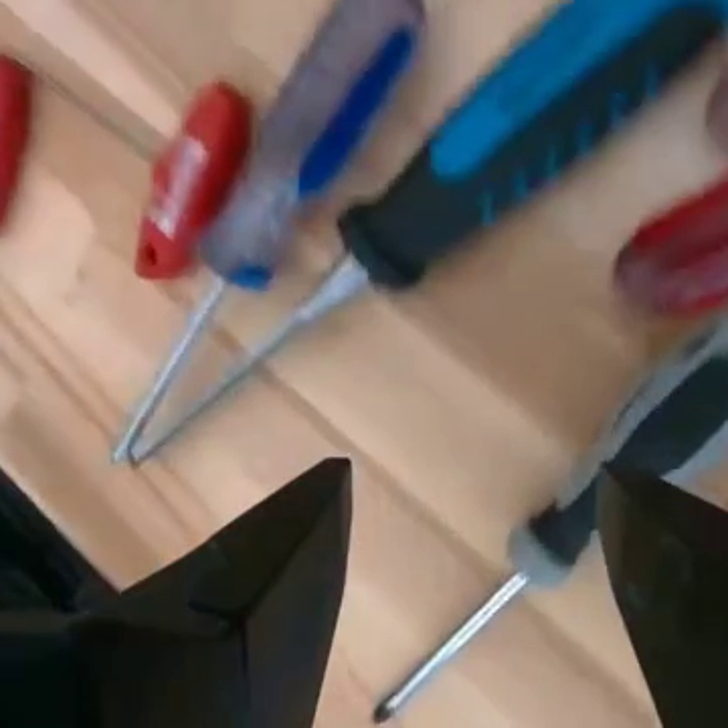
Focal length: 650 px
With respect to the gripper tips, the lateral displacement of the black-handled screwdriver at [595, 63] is 3.3 centimetres right.
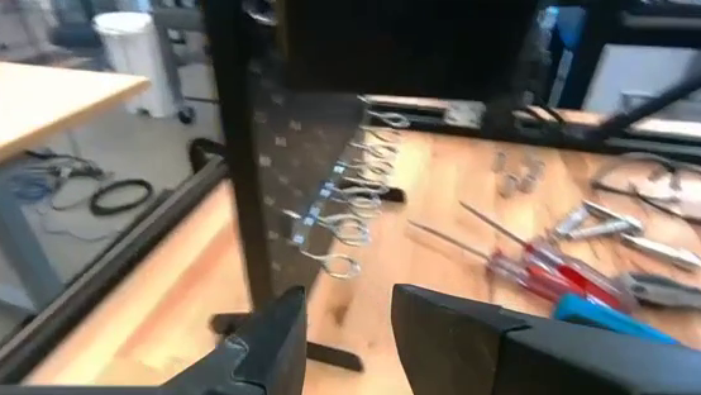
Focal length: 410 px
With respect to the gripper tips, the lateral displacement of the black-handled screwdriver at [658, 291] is 30.1 centimetres right.
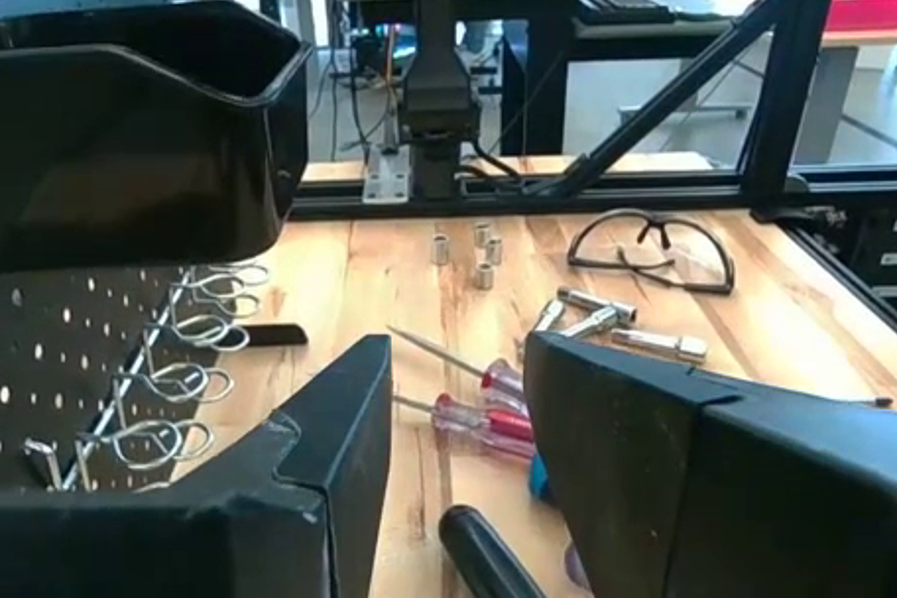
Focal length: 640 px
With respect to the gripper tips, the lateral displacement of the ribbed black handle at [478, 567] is 2.3 centimetres right.
